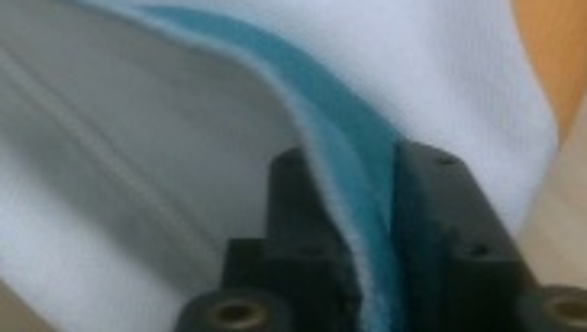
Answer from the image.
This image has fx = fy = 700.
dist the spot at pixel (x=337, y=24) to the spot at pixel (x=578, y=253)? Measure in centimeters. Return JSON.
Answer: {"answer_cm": 7.9}
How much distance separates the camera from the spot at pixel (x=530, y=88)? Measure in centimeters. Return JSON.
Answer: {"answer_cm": 15.7}
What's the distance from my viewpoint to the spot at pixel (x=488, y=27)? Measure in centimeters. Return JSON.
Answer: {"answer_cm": 15.9}
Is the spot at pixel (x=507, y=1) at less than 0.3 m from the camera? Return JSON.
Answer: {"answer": true}
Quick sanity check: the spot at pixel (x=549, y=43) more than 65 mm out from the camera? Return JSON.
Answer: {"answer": true}
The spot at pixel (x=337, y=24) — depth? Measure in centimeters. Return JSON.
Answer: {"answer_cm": 14.5}
